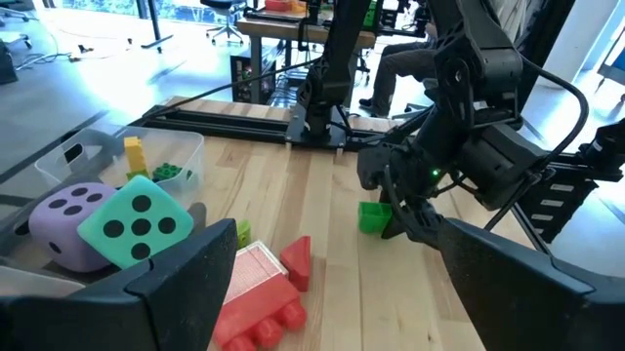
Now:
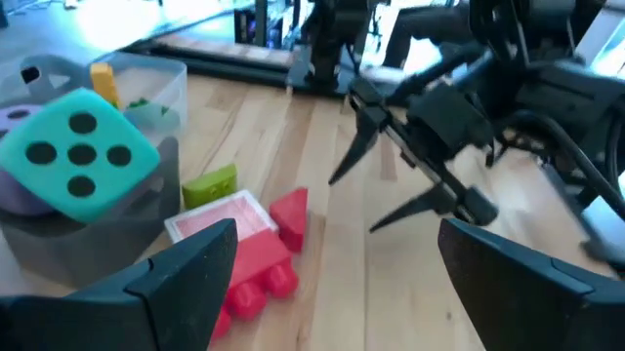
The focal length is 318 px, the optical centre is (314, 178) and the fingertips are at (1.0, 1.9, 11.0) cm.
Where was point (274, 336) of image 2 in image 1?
out of view
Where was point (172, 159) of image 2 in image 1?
[201, 221]
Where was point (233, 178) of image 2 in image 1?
[248, 232]
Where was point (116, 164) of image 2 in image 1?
[165, 232]
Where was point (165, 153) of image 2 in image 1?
[196, 217]
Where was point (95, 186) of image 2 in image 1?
[150, 250]
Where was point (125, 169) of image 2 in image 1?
[171, 235]
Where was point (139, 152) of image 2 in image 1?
[180, 221]
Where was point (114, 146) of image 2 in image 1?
[163, 219]
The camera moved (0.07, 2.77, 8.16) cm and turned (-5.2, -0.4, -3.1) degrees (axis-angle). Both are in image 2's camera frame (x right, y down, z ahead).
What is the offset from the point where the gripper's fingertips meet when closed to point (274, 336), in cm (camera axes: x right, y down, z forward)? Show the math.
Same point in image 1: out of view, so can't triangulate
Depth ≈ 25.3 cm
Right of the camera ≈ -3.3 cm
Down from the camera ≈ 12.7 cm
Offset = (right, down, depth) - fingertips = (-3.3, 12.7, 25.3) - (1.0, 1.9, 11.0) = (-4.3, 10.8, 14.3) cm
If I closed now, would that point be between the fingertips? no
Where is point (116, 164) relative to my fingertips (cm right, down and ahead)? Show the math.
Same point in image 1: (165, 232)
Lens distortion: small
Without the rotation = (165, 232) rotated by (5.2, 0.4, 3.1) degrees = (167, 195)
Shift in x = 167 - 116 = 51 px
Pixels from centre = 167 - 314 = -147 px
Depth = (focal length · move right - pixels from centre · move ahead) / shift = (318 · 0.07 - (-147) · 8.16) / 51 = (22.26 - (-1199.52)) / 51 = 1221.78 / 51 = 24.0 cm
Right of the camera ≈ -15.2 cm
Down from the camera ≈ -1.1 cm
Offset = (right, down, depth) - fingertips = (-15.2, -1.1, 24.0) - (1.0, 1.9, 11.0) = (-16.2, -3.0, 13.0) cm
If I closed now, would that point be between the fingertips? no
